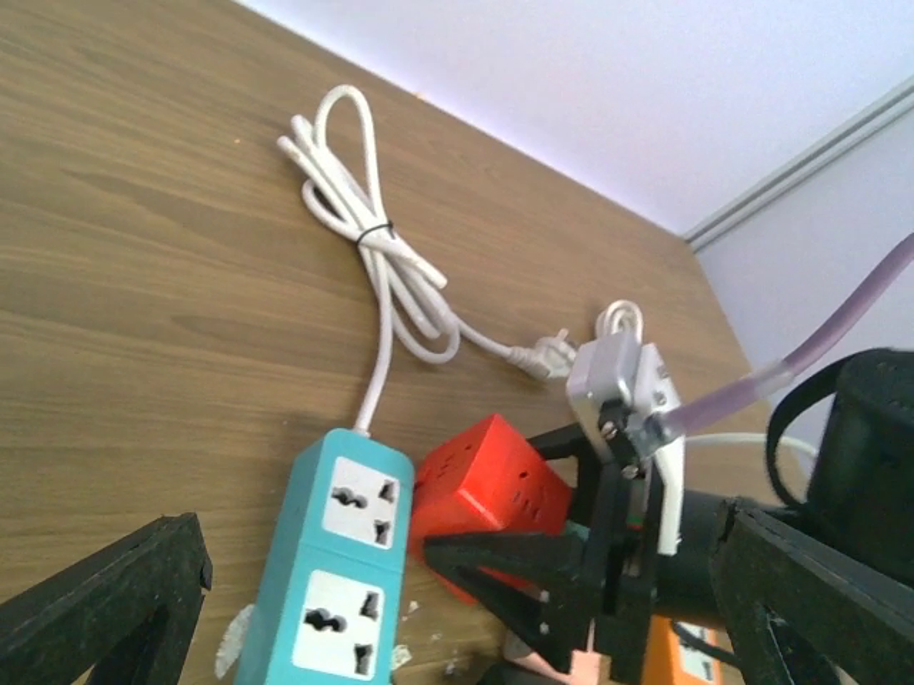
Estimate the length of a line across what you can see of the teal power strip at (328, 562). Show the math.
Real span: about 5.6 cm
Endpoints: (269, 554), (402, 573)
Span in pixels = sqrt((402 - 269)^2 + (573 - 554)^2) = 134 px
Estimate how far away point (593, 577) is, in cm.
21.2
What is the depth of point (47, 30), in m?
0.297
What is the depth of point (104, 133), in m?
0.288
